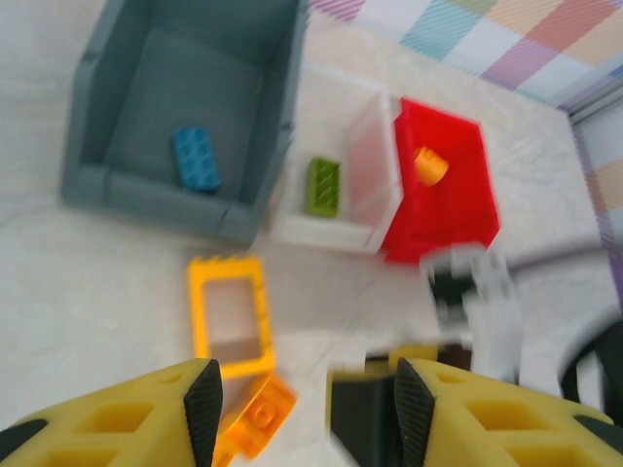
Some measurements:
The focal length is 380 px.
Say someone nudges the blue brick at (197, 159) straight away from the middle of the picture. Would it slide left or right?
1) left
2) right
1
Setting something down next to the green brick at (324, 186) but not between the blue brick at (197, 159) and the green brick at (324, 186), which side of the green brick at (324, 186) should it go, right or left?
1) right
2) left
1
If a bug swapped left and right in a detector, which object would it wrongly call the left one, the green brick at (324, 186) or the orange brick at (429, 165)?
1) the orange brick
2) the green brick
1
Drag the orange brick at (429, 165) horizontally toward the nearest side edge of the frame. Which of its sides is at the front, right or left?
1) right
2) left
1
